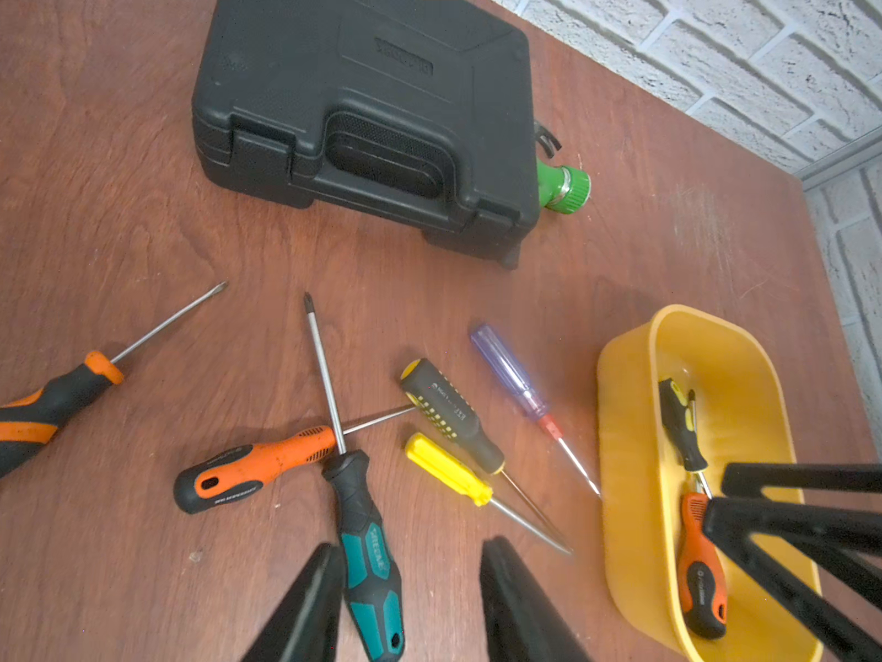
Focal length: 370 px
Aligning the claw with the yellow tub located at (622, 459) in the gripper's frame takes 162 mm to the right and 120 mm down.
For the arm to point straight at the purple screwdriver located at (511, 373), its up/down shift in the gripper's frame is 64 mm down.
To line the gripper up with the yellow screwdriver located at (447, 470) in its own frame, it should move 21 mm to the right and 97 mm down.
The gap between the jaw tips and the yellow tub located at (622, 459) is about 256 mm.
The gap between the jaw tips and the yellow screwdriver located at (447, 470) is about 159 mm.
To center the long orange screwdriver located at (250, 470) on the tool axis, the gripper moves 89 mm to the left and 60 mm down.
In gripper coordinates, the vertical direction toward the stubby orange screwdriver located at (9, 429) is down.
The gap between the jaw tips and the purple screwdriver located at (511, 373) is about 210 mm.
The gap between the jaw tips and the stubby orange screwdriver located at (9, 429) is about 199 mm.
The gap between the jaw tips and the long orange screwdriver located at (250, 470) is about 138 mm.
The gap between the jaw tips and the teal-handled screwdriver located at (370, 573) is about 129 mm.
